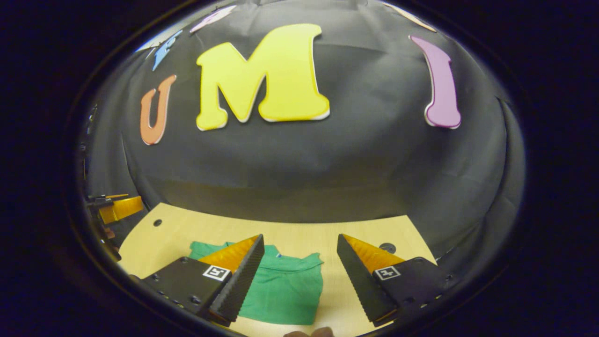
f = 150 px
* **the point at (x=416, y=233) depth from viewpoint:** 0.34 meters
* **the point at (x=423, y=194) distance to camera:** 0.35 meters
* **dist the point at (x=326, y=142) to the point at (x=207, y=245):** 0.47 meters
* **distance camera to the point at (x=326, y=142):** 0.30 meters
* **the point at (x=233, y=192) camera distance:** 0.40 meters
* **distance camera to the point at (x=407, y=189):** 0.35 meters
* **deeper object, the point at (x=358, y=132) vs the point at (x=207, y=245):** The point at (x=207, y=245)
